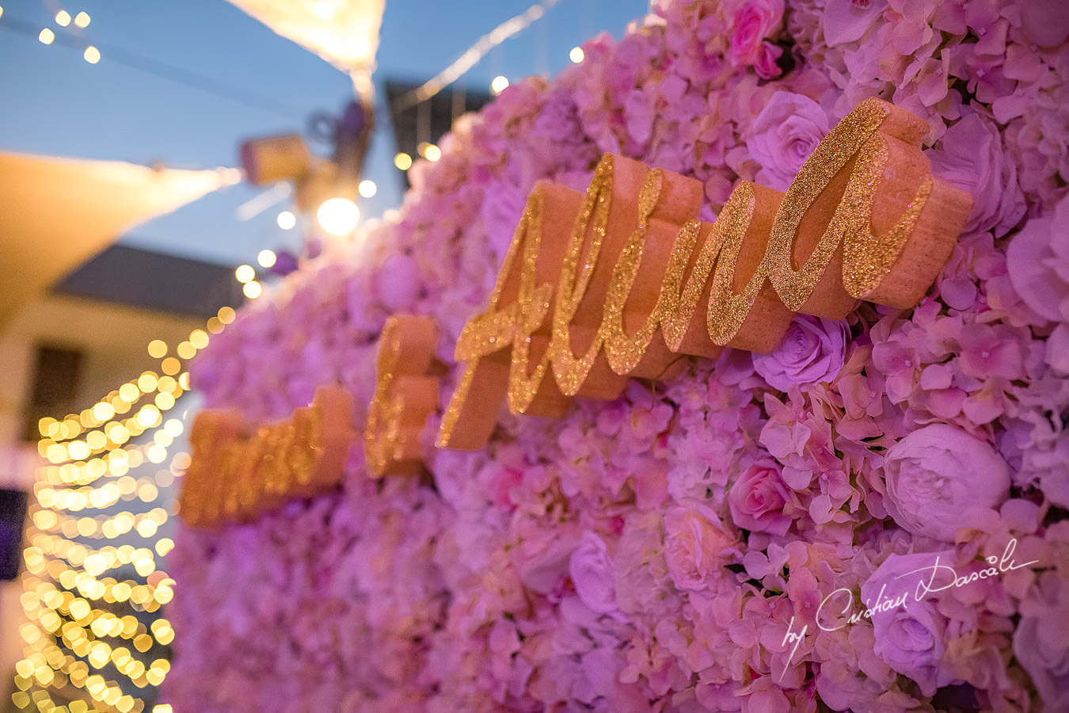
Jaw opening for the pink rose at pixel [909, 619]?
(A) 9 cm
(B) 4 cm
(C) 16 cm
(D) 31 cm
A
Please compute the straight-line distance between the wooden letter cutout at pixel [677, 261] and the pink rose at pixel [909, 619].
(A) 20 cm
(B) 31 cm
B
